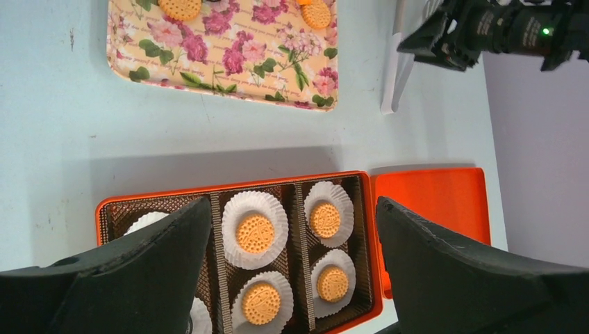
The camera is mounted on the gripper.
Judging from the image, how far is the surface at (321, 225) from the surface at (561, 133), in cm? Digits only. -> 58.9
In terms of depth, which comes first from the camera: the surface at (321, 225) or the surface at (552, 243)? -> surface at (321, 225)
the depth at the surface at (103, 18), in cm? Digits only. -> 31.7
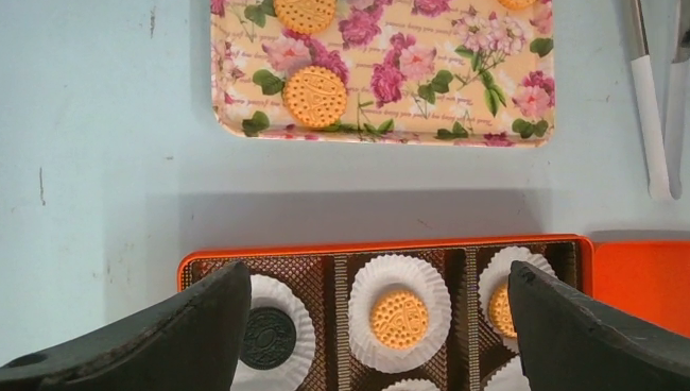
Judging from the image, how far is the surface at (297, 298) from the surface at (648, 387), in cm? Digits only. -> 30.2
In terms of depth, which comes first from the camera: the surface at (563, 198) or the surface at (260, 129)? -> surface at (260, 129)
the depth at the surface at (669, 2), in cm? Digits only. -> 46.6
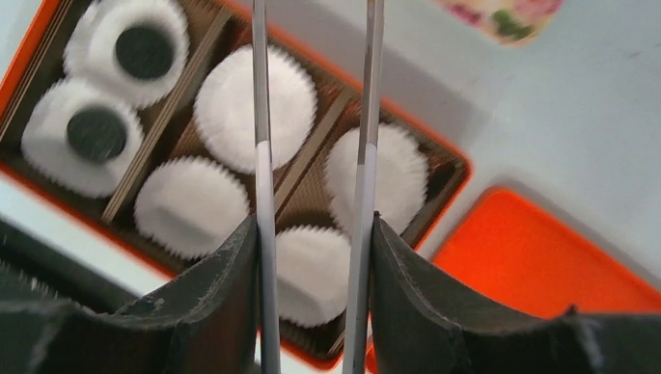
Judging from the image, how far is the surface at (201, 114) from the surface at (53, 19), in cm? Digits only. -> 12.1
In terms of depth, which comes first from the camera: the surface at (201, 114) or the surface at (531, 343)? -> surface at (531, 343)
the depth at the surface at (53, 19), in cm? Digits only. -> 29.0
